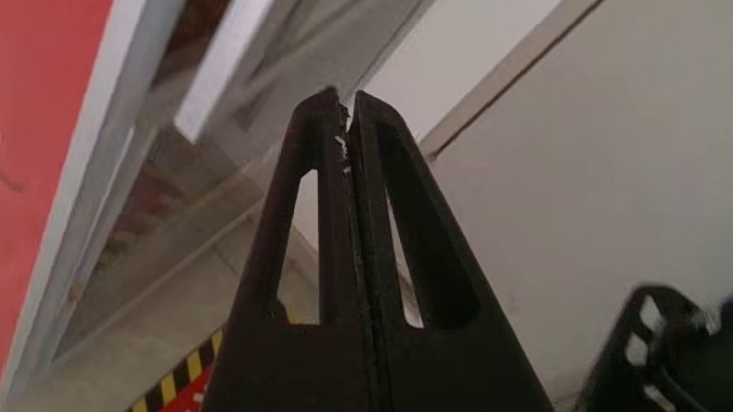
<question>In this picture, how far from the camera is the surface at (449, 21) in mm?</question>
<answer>1074 millimetres</answer>
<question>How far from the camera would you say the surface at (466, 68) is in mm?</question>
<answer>1101 millimetres</answer>
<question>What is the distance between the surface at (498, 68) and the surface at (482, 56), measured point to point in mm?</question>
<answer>36 millimetres</answer>
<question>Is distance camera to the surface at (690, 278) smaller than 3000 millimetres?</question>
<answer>yes</answer>
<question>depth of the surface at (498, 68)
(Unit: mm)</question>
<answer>1095 millimetres</answer>
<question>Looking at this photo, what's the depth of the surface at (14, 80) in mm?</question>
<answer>517 millimetres</answer>
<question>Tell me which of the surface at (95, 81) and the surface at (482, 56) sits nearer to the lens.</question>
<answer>the surface at (95, 81)</answer>
